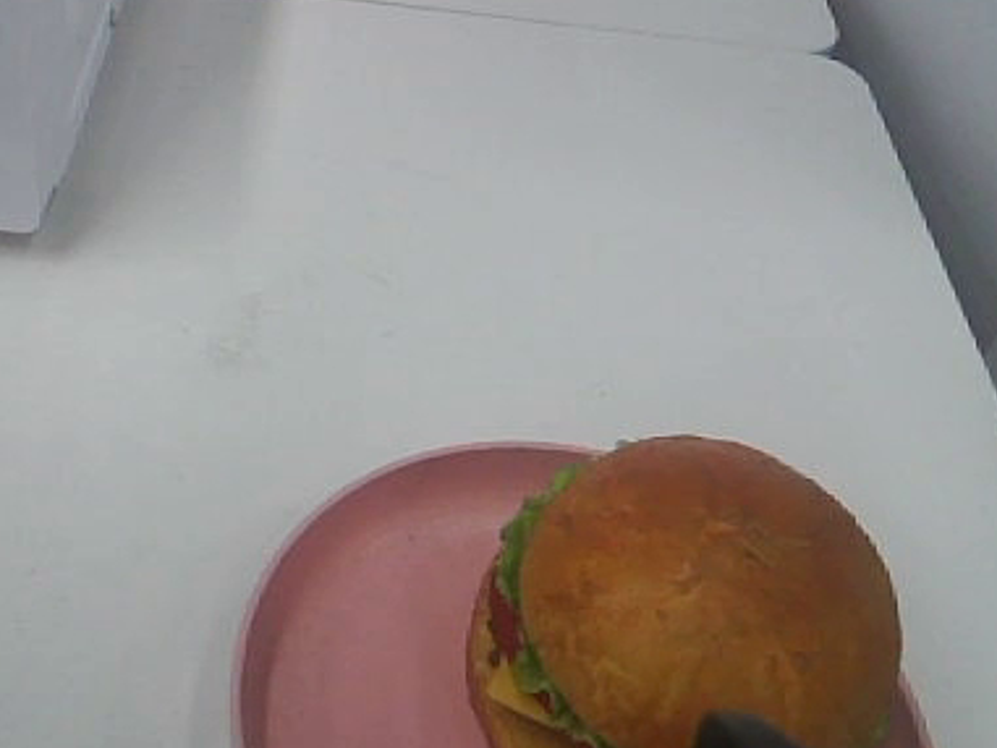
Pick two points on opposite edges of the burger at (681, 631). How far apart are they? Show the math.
True span ≈ 11.3 cm
Endpoints: (480, 716), (875, 550)
Apparent span = sqrt((875 - 480)^2 + (716 - 550)^2) = 428 px
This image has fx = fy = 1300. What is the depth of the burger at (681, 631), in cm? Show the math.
Distance = focal length * true span / apparent span = 1300 * 11.3 / 428 = 34.3 cm
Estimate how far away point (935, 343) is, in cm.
54.0
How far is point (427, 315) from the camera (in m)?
0.525
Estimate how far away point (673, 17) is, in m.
0.698
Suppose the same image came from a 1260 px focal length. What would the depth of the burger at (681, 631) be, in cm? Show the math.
Distance = focal length * true span / apparent span = 1260 * 11.3 / 428 = 33.3 cm
